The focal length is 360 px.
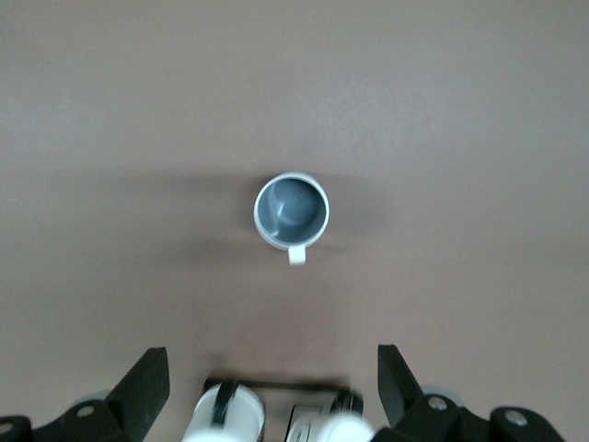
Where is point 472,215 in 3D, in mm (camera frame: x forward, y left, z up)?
(482, -239, 9)

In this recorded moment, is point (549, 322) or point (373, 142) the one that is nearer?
point (373, 142)

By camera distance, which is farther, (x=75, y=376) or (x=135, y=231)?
(x=75, y=376)

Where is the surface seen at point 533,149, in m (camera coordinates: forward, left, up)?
(0.461, -0.309, 0.095)

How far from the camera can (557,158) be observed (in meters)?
0.463

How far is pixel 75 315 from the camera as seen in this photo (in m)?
0.533

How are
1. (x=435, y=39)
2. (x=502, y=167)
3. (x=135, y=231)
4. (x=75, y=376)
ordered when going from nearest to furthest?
(x=435, y=39) < (x=502, y=167) < (x=135, y=231) < (x=75, y=376)

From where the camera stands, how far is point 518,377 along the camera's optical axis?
527 millimetres

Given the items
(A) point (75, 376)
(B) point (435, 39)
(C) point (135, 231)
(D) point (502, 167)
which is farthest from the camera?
(A) point (75, 376)

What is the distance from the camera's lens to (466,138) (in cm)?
46.1

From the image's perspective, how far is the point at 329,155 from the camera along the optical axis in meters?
0.474

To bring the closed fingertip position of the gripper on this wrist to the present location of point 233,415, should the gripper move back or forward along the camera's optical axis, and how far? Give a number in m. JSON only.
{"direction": "forward", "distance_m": 0.263}

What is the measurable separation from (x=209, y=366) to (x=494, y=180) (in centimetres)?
48.8

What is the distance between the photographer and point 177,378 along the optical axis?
545 millimetres

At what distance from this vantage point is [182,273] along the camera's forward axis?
1.683 feet

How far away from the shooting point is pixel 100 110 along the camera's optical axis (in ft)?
1.541

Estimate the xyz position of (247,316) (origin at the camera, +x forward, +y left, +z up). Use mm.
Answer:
(523, 73, -138)

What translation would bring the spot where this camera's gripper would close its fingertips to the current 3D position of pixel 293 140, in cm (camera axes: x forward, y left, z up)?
(30.7, -0.6, 16.8)

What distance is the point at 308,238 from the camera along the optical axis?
439 millimetres

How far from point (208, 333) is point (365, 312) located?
0.235 meters

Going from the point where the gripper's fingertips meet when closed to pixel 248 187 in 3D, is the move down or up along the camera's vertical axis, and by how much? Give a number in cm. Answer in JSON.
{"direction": "up", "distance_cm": 10.7}

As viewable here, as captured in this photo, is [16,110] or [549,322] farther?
[549,322]

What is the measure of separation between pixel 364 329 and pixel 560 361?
294 millimetres

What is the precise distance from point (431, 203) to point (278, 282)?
9.37 inches

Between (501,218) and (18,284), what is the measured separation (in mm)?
701

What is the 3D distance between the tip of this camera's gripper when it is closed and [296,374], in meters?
0.411

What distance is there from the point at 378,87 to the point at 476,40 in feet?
0.428
